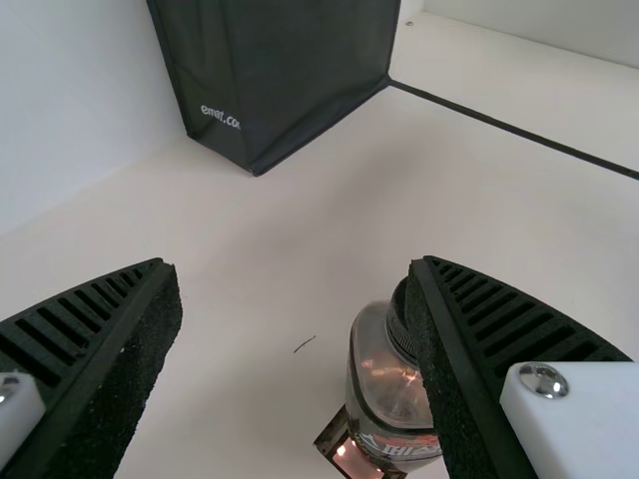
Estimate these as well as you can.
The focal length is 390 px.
[request] Which is at less depth: the bottle at (383, 375) or the point at (534, 323)?
[reply] the point at (534, 323)
[request] distance camera the point at (383, 150)
Give it in cm.
[reply] approximately 48.6 cm
[request] Looking at this photo, is the point at (198, 109) or the point at (368, 251) farther from where the picture was taken?
[reply] the point at (198, 109)
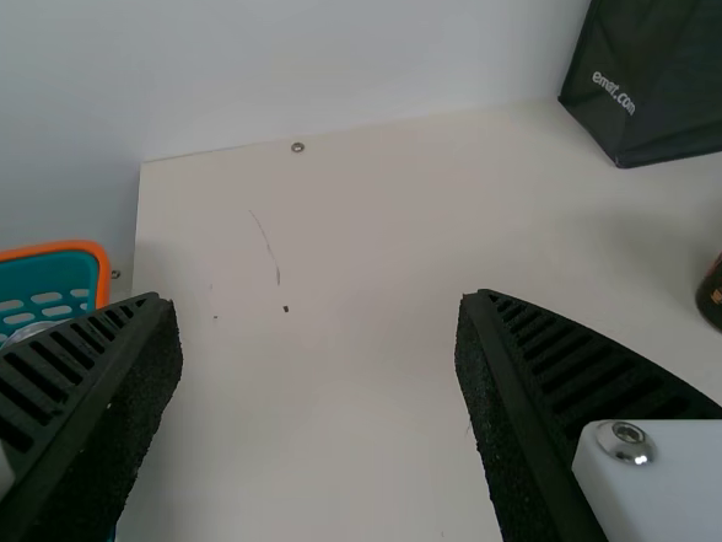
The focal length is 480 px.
[request] Which is at less depth: the point at (257, 537) or the point at (353, 51)?
[reply] the point at (257, 537)
[request] distance camera the point at (452, 445)
Give it in cm.
[reply] approximately 32.8 cm
[request] Looking at this photo, is the point at (235, 296) or the point at (650, 504) farther from where the picture was taken?
[reply] the point at (235, 296)
